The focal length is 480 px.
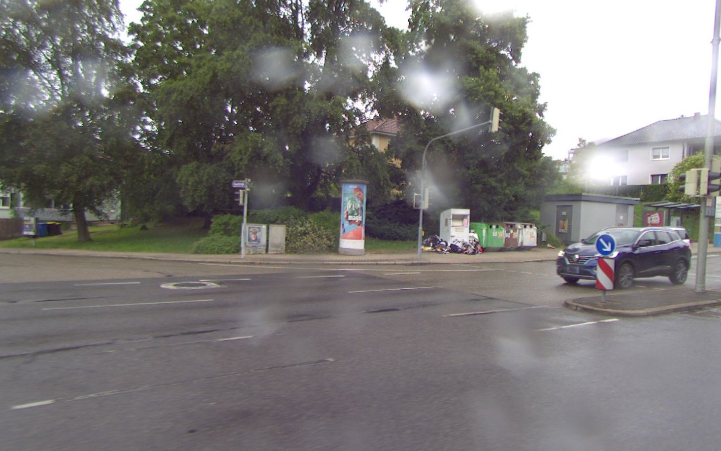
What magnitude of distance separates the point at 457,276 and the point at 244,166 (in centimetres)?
1195

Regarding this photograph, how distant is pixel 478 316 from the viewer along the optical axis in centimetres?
829

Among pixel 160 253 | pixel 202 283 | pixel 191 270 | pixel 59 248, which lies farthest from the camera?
pixel 59 248

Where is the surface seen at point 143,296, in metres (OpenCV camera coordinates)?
(-4.36, 1.38, 9.73)

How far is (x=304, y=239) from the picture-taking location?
2323cm

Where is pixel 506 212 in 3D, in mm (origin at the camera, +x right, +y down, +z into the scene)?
(9639, -843, 32129)

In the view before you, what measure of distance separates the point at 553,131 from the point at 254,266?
2060 centimetres

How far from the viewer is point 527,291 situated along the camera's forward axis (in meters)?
11.6

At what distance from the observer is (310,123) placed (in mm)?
22579

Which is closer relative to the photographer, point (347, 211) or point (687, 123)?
point (347, 211)

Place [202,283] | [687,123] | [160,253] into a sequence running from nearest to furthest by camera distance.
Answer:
[202,283] → [160,253] → [687,123]

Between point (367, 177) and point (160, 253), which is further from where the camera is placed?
point (367, 177)

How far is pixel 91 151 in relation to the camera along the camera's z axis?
27.4 metres

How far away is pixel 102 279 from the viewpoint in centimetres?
1229

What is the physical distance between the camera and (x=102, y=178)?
2713cm

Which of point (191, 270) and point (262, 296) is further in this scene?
point (191, 270)

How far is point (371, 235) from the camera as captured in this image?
30516 millimetres

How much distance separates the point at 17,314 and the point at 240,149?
15.2 m

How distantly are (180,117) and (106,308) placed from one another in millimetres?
20907

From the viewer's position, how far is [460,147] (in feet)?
108

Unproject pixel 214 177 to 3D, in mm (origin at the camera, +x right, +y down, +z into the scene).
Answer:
(-7471, -2381, 24895)

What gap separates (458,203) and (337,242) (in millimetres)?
8758

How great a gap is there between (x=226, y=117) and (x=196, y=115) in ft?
15.0
